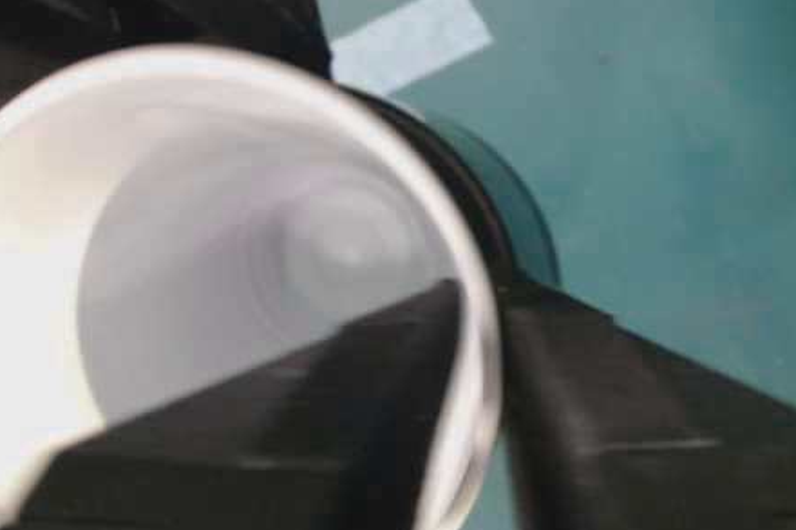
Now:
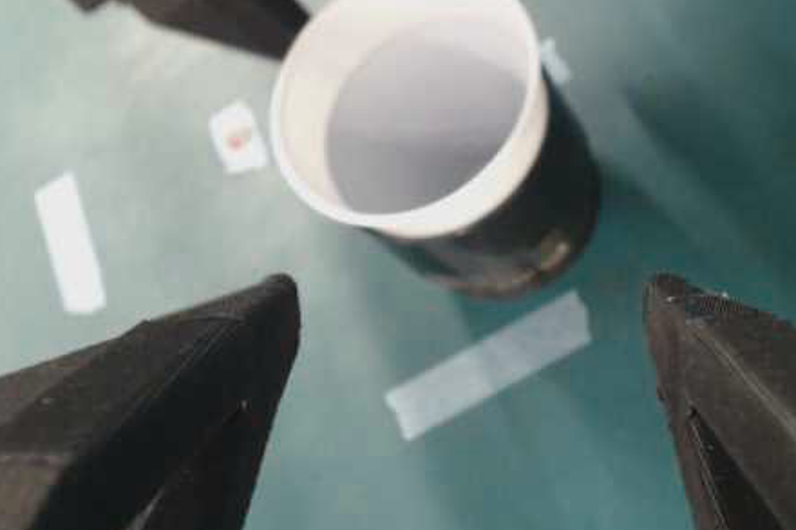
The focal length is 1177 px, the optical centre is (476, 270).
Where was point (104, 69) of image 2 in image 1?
out of view
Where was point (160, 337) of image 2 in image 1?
on the gripper
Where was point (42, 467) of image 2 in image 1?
on the gripper
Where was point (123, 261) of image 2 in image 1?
out of view
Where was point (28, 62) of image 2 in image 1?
out of view
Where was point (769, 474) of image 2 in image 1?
on the gripper
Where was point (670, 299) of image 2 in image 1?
on the gripper
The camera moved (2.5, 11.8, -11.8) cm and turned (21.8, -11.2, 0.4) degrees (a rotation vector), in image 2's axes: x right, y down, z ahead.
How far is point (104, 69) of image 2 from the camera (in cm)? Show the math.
In image 1: out of view, so can't triangulate
Depth ≈ 47.7 cm
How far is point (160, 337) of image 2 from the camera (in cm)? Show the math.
In image 1: it moves with the camera, so can't triangulate
Depth ≈ 12.3 cm
